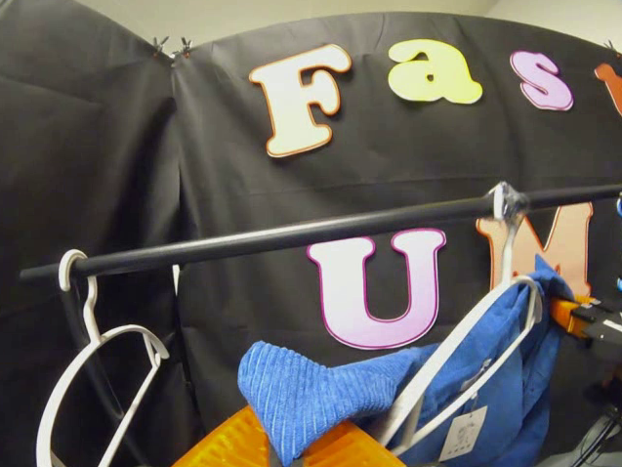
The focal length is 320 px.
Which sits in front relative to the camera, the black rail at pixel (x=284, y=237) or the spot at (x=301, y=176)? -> The black rail at pixel (x=284, y=237)
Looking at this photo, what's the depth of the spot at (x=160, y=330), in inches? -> About 24.5in
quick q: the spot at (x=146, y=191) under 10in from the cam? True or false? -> False
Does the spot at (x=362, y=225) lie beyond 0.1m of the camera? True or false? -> True
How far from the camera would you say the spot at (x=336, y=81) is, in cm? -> About 68.4cm
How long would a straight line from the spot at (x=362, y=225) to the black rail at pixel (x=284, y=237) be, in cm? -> About 5.2cm
